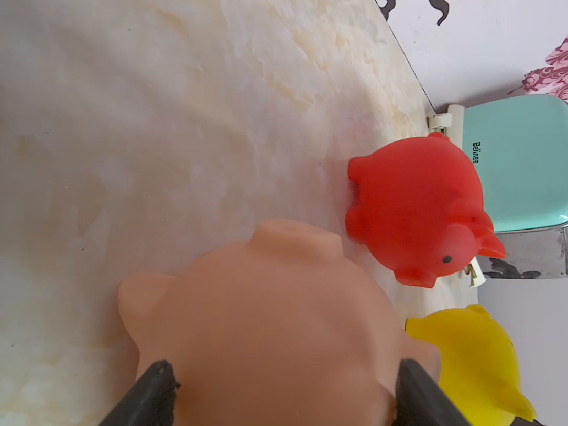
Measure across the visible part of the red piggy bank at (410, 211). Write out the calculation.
Physical size ≈ 11.0 cm
Endpoints: (352, 238), (481, 181)
Size in the image = √((481 − 352)² + (238 − 181)²) = 141 px
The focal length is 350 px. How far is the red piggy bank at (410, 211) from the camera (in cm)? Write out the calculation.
Distance from the camera = focal length × physical size ÷ size in the image = 350 × 11.0 ÷ 141 = 27.3 cm
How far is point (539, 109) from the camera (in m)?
0.557
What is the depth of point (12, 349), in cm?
11.6
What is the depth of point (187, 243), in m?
0.176
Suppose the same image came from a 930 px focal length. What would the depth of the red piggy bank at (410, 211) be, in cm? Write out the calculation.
Distance from the camera = focal length × physical size ÷ size in the image = 930 × 11.0 ÷ 141 = 72.6 cm
